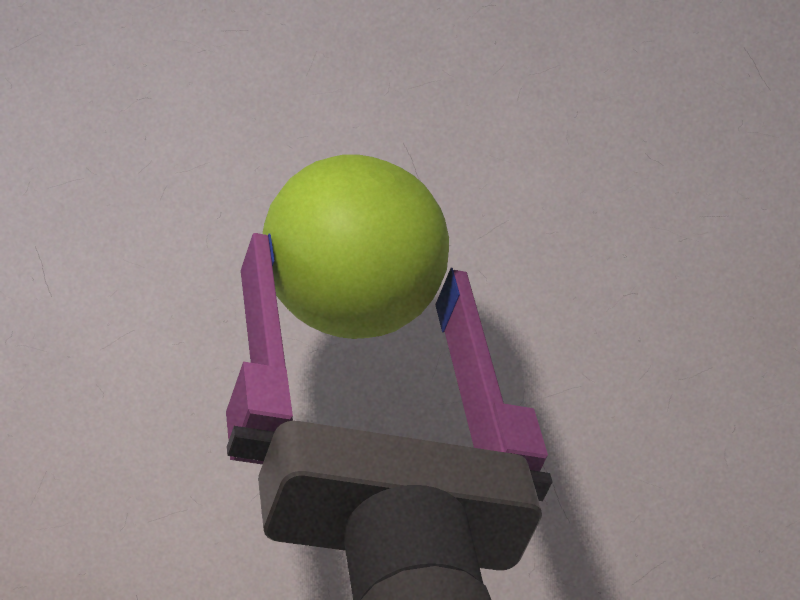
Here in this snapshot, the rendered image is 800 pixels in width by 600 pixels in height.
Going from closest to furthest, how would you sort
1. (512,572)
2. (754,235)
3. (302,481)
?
(302,481) → (512,572) → (754,235)

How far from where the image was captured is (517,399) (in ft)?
2.75

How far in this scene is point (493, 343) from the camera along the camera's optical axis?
0.85 m

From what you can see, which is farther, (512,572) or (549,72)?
(549,72)

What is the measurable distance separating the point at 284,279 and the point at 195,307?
0.15m

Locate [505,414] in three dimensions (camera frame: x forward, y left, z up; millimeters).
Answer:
(668, -41, -44)

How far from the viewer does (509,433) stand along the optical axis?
659 mm

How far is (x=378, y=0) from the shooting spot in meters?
0.97

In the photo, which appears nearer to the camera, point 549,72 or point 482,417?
point 482,417

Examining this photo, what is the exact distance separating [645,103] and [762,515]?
243 mm

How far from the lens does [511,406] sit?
0.67 meters

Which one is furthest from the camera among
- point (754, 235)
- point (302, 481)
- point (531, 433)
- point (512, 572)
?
point (754, 235)

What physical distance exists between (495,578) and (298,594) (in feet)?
0.30

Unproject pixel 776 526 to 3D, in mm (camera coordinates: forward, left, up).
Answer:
(805, -176, -106)

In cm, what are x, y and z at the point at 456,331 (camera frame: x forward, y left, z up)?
(72.5, -2.4, -1.3)

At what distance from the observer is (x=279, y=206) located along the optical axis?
724mm

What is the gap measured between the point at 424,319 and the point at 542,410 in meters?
0.08

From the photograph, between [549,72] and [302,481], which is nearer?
[302,481]

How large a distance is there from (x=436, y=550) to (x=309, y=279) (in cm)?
16.8

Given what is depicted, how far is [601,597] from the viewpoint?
30.95 inches

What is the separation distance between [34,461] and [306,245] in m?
0.20

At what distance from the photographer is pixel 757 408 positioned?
2.744 ft

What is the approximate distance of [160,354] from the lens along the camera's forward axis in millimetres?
849
